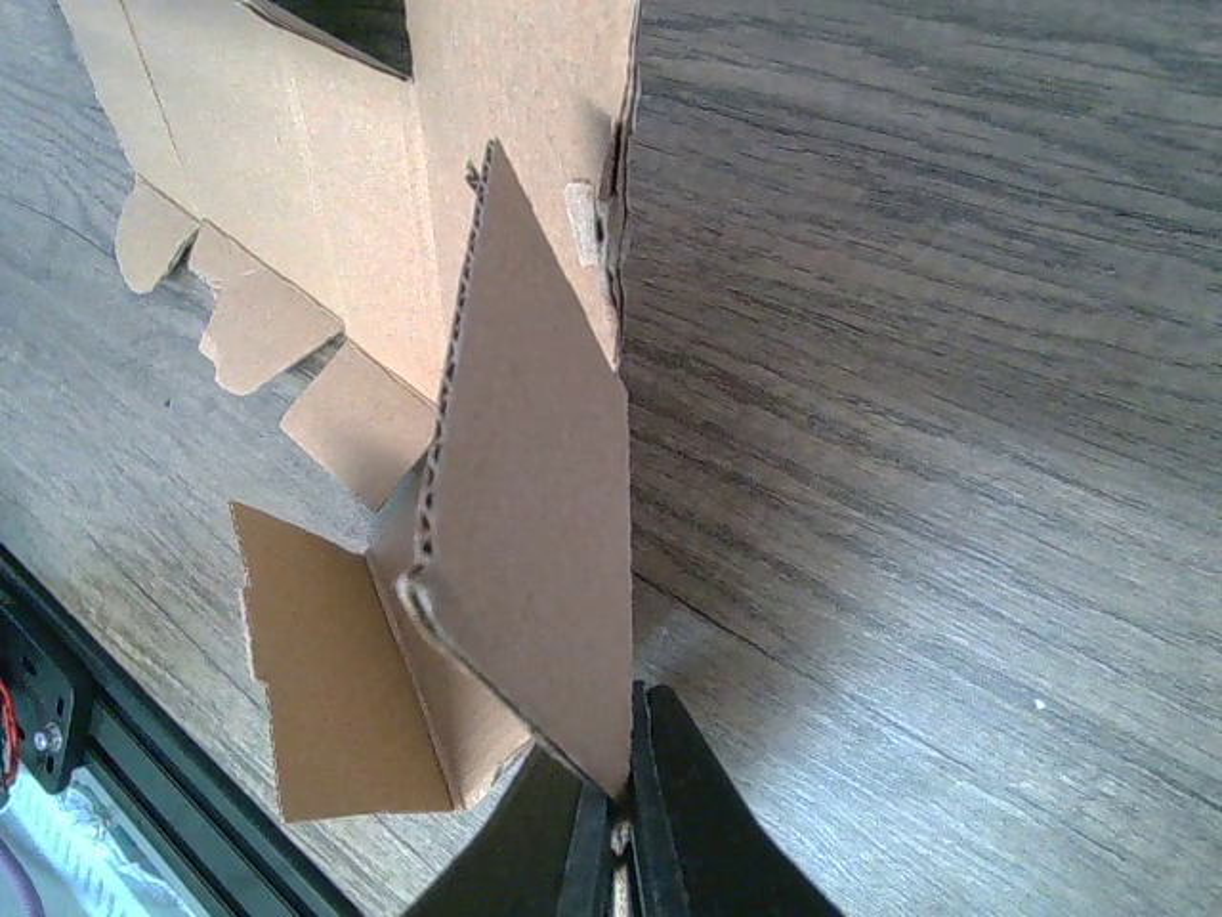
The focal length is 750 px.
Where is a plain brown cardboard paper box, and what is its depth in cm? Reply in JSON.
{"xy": [308, 170], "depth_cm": 22.3}
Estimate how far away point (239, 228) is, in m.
0.286
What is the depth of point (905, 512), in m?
0.177
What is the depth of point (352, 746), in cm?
20.0
